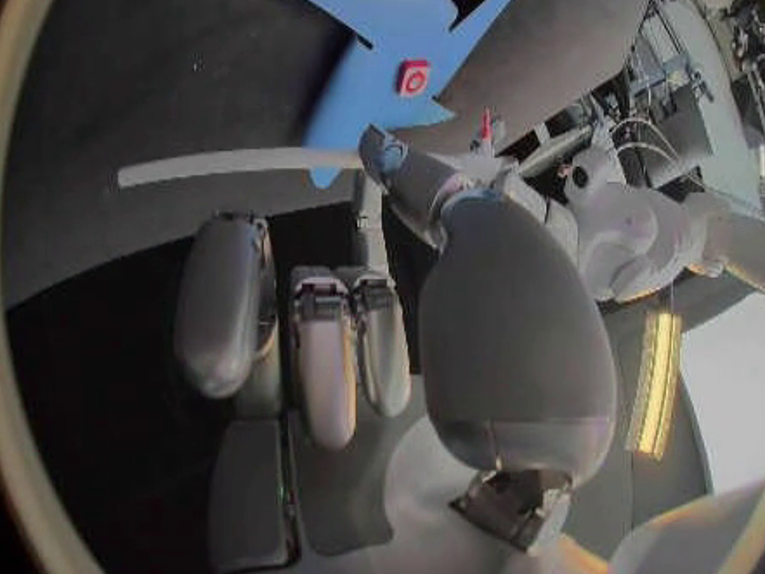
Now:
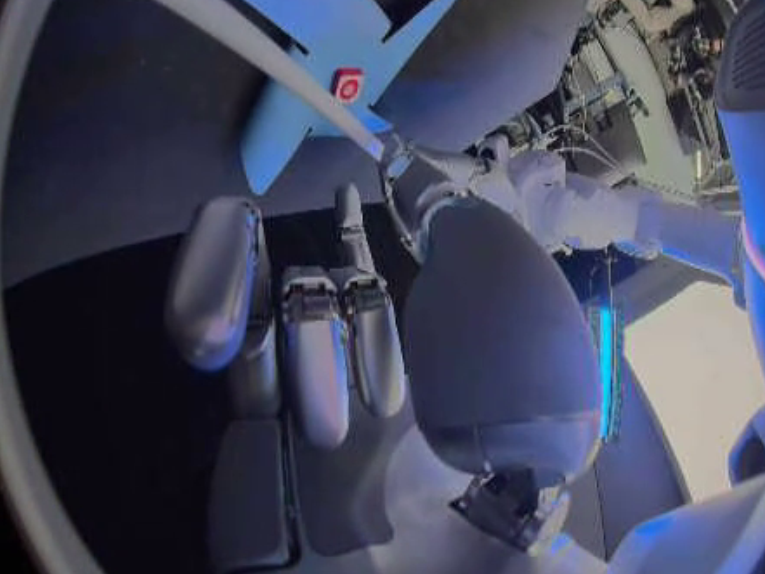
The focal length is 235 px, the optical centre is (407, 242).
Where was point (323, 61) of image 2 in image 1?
[388, 54]
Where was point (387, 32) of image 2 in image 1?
[454, 19]
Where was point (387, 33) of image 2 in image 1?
[454, 21]
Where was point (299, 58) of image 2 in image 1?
[361, 51]
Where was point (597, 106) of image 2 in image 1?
[662, 89]
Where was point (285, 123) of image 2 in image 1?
[349, 119]
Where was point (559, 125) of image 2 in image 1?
[624, 113]
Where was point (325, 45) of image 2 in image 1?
[390, 37]
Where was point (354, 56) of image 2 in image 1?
[420, 46]
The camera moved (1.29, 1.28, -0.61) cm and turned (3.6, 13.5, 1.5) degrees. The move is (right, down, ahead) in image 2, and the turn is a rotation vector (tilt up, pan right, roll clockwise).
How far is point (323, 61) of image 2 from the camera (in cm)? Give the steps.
Same point in image 1: (388, 54)
Lens distortion: too large to triangulate
Depth by eye ≈ 15.2 cm
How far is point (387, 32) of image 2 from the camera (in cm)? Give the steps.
Same point in image 1: (454, 19)
Lens distortion: too large to triangulate
Depth by eye ≈ 16.2 cm
